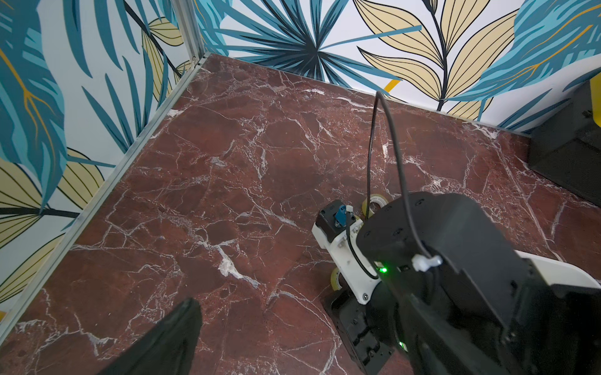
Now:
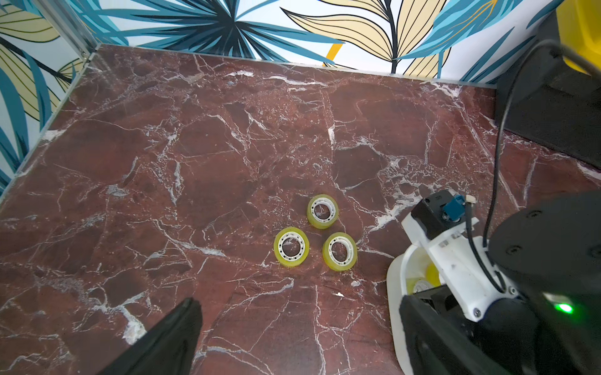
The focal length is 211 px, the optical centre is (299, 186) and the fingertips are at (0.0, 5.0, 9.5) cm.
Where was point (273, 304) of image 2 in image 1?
[332, 270]
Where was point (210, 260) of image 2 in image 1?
[284, 227]
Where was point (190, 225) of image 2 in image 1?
[271, 197]
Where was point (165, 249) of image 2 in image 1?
[252, 211]
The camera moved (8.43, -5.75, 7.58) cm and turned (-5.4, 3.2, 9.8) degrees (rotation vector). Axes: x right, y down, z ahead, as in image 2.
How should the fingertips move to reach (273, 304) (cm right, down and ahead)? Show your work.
Same point in image 1: (332, 270)
Lens distortion: small
Corrected for the turn = (332, 270) rotated by (5.4, -3.2, -9.8) degrees = (331, 242)
Parallax in y = 242 − 304 = -62 px
Pixels from centre = 242 − 186 = 56 px
Depth = (focal length × move down − pixels from centre × move ahead) ÷ parallax = (211 × (-5.75) − 56 × 7.58) ÷ (-62) = (-1213.25 − 424.48) ÷ (-62) = -1637.73 ÷ (-62) = 26.4 cm
Right of the camera ≈ -3.3 cm
Down from the camera ≈ 13.9 cm
From the fingertips = (right, down, depth) − fingertips = (-3.3, 13.9, 26.4) − (0.0, 5.0, 9.5) = (-3.3, 8.9, 16.9) cm
Between the fingers? no
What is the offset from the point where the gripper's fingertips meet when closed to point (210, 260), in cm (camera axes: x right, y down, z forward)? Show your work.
Same point in image 1: (284, 227)
Lens distortion: small
Corrected for the turn = (284, 227) rotated by (5.4, -3.2, -9.8) degrees = (278, 210)
Parallax in x = 278 − 210 = 68 px
Pixels from centre = 278 − 299 = -21 px
Depth = (focal length × move right − pixels from centre × move ahead) ÷ parallax = (211 × 8.43 − (-21) × 7.58) ÷ 68 = (1778.73 − (-159.18)) ÷ 68 = 1937.91 ÷ 68 = 28.5 cm
Right of the camera ≈ -12.1 cm
Down from the camera ≈ 9.4 cm
From the fingertips = (right, down, depth) − fingertips = (-12.1, 9.4, 28.5) − (0.0, 5.0, 9.5) = (-12.1, 4.4, 19.0) cm
Between the fingers? no
